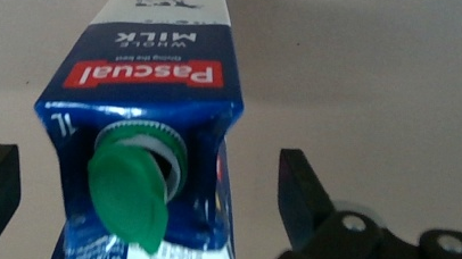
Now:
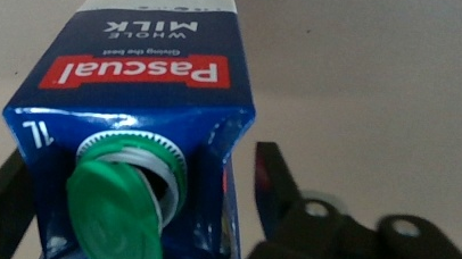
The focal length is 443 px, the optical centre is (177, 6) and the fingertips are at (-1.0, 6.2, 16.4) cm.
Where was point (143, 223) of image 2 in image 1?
[152, 197]
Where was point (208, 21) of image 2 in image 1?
[205, 32]
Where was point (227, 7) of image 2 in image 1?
[222, 20]
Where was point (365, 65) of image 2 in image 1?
[354, 74]
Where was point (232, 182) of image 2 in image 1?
[225, 165]
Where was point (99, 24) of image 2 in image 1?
[111, 35]
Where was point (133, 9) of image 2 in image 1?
[140, 22]
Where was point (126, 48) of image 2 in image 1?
[135, 55]
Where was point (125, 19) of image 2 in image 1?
[133, 31]
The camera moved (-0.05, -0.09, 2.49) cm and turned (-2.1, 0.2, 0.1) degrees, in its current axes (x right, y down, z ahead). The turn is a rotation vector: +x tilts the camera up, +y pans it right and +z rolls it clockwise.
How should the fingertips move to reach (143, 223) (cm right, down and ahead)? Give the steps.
Match in image 1: (152, 197)
Lens distortion: small
With the camera's turn undone = (152, 197) rotated by (2.1, -0.2, -0.1) degrees = (151, 178)
Disparity in y = 178 - 223 = -45 px
Pixels from centre = 178 - 6 = 172 px
Depth = (focal length * move down - pixels from centre * move ahead) / disparity = (443 * (-0.09) - 172 * 2.49) / (-45) = (-39.87 - 428.28) / (-45) = -468.15 / (-45) = 10.4 cm
Right of the camera = (x - centre x) * depth / focal length = (143 - 177) * 10.4 / 443 = -0.8 cm
Down from the camera = (y - centre y) * depth / focal length = (223 - 6) * 10.4 / 443 = 5.1 cm
From the fingertips = (right, down, depth) - fingertips = (-0.8, 5.1, 10.4) - (-1.0, 6.2, 16.4) = (0.2, -1.1, -6.0) cm
Would the fingertips close on that exact spot? no
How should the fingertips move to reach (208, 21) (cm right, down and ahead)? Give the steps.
Match in image 1: (205, 32)
Lens distortion: small
With the camera's turn undone = (205, 32) rotated by (2.1, -0.2, -0.1) degrees = (203, 16)
Disparity in x = 203 - 208 = -5 px, too small to triangulate
Depth by eye: about 18.0 cm
Right of the camera = (x - centre x) * depth / focal length = (208 - 177) * 18.0 / 443 = 1.3 cm
Down from the camera = (y - centre y) * depth / focal length = (21 - 6) * 18.0 / 443 = 0.6 cm
From the fingertips = (right, down, depth) - fingertips = (1.3, 0.6, 18.0) - (-1.0, 6.2, 16.4) = (2.3, -5.6, 1.6) cm
Would the fingertips close on that exact spot? no
